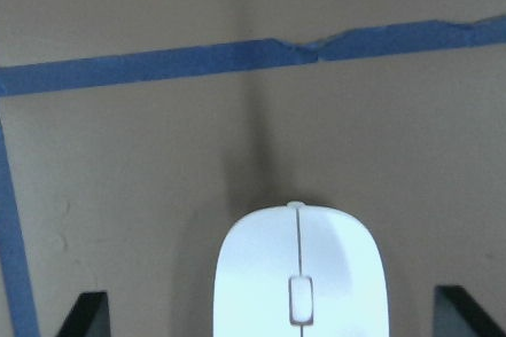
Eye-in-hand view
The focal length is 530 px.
the mouse depth: 0.172 m
the mouse lateral side: right
